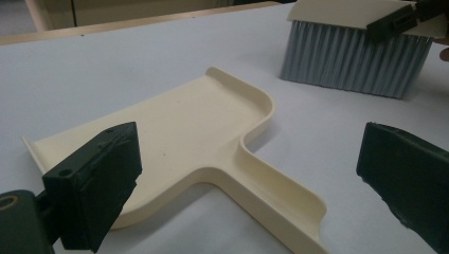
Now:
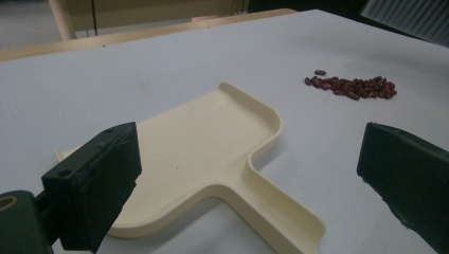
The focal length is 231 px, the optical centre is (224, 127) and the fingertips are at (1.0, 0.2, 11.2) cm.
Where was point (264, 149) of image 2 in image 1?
[256, 132]
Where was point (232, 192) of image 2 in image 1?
[224, 174]
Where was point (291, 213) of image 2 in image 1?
[289, 194]
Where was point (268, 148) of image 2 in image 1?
[261, 131]
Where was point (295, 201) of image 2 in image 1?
[294, 181]
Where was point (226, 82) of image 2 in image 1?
[214, 66]
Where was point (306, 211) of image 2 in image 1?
[305, 191]
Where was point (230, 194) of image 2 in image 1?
[222, 176]
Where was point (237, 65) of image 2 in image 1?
[225, 52]
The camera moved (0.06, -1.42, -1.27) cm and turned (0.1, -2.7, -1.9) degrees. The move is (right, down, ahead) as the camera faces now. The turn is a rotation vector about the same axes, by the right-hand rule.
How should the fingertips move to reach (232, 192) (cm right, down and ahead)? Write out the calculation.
Same point in image 1: (224, 174)
Lens distortion: small
With the camera's turn undone = (224, 174) rotated by (-0.1, 2.7, 1.9) degrees = (233, 175)
Shift in y = 175 - 192 = -17 px
Pixels from centre = 175 - 127 = 48 px
Depth = (focal length × move down - pixels from centre × move ahead) / shift = (231 × (-1.42) - 48 × (-1.27)) / (-17) = (-328.02 - (-60.96)) / (-17) = -267.06 / (-17) = 15.7 cm
Right of the camera = (x - centre x) × depth / focal length = (232 - 224) × 15.7 / 231 = 0.5 cm
Down from the camera = (y - centre y) × depth / focal length = (192 - 127) × 15.7 / 231 = 4.4 cm
Offset = (right, down, depth) - fingertips = (0.5, 4.4, 15.7) - (1.0, 0.2, 11.2) = (-0.5, 4.2, 4.5) cm
Between the fingers? no
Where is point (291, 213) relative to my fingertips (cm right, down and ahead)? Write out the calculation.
Same point in image 1: (289, 194)
Lens distortion: small
With the camera's turn undone = (289, 194) rotated by (-0.1, 2.7, 1.9) degrees = (299, 198)
Shift in y = 198 - 213 = -15 px
Pixels from centre = 198 - 127 = 71 px
Depth = (focal length × move down - pixels from centre × move ahead) / shift = (231 × (-1.42) - 71 × (-1.27)) / (-15) = (-328.02 - (-90.17)) / (-15) = -237.85 / (-15) = 15.9 cm
Right of the camera = (x - centre x) × depth / focal length = (291 - 224) × 15.9 / 231 = 4.6 cm
Down from the camera = (y - centre y) × depth / focal length = (213 - 127) × 15.9 / 231 = 5.9 cm
Offset = (right, down, depth) - fingertips = (4.6, 5.9, 15.9) - (1.0, 0.2, 11.2) = (3.6, 5.7, 4.7) cm
Between the fingers? no
